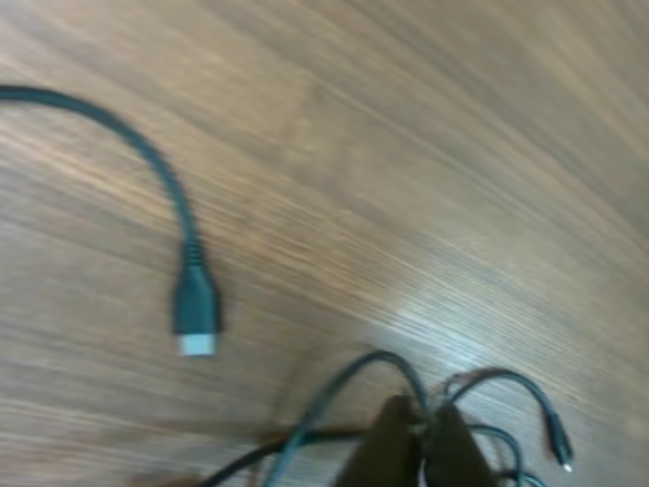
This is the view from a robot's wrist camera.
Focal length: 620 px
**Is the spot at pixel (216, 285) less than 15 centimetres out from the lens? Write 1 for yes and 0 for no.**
0

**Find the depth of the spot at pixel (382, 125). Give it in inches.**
The spot at pixel (382, 125) sits about 14 inches away.

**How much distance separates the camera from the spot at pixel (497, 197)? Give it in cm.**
Around 39 centimetres.

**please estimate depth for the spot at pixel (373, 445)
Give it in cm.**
Roughly 8 centimetres.

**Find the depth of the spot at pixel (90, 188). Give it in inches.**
Depth: 11 inches.

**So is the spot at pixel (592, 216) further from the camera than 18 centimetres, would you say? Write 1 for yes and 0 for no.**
1

